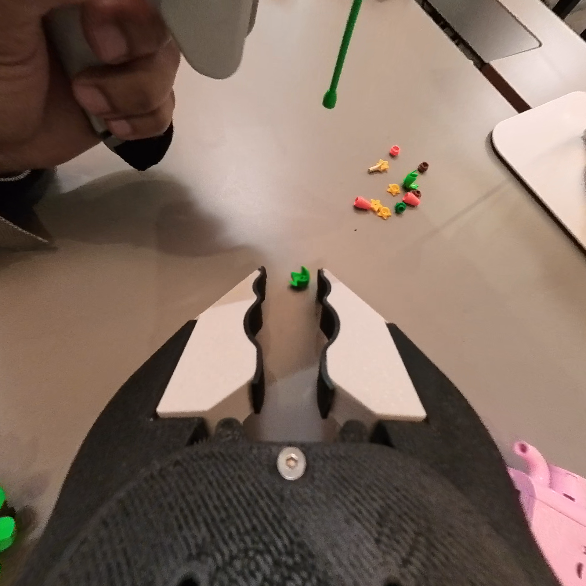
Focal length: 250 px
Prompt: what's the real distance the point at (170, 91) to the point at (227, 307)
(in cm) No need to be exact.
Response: About 11 centimetres apart.

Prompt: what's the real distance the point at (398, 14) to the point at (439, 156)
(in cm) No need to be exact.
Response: About 19 centimetres apart.

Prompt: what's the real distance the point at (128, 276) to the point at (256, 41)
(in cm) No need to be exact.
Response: About 24 centimetres apart.

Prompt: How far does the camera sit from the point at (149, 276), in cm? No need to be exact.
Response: Close to 15 centimetres.

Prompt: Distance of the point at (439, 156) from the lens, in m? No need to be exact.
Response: It's about 0.21 metres away.

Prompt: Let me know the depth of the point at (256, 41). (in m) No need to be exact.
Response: Roughly 0.22 metres.

